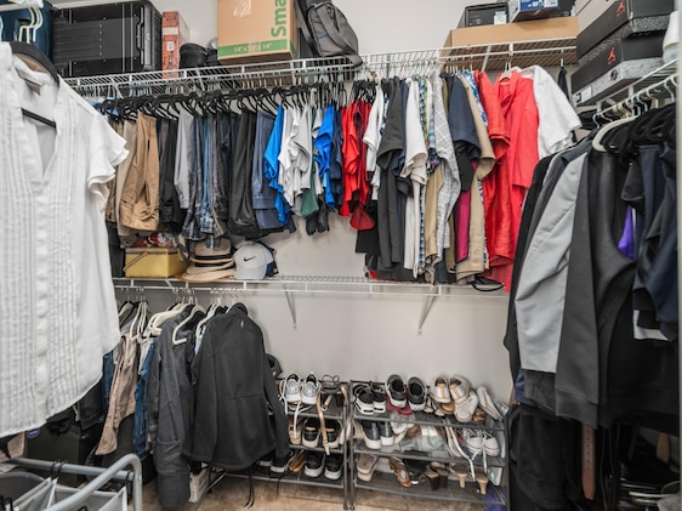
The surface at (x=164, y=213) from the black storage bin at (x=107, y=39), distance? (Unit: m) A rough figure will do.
0.9

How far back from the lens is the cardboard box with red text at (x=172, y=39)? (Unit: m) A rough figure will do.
2.0

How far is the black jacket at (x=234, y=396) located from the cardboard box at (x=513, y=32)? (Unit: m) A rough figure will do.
2.0

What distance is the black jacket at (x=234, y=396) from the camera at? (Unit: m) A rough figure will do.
1.7

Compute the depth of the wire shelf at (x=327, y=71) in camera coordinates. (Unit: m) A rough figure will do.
1.9

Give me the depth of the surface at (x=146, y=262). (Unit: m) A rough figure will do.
2.0

